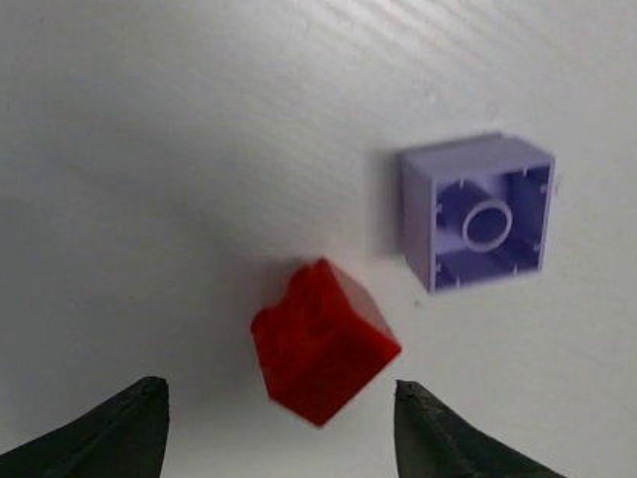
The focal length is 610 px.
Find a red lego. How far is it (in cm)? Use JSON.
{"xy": [323, 343], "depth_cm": 14.9}
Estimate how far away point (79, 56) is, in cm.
13.1
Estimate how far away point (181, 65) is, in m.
0.14
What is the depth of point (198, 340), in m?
0.18
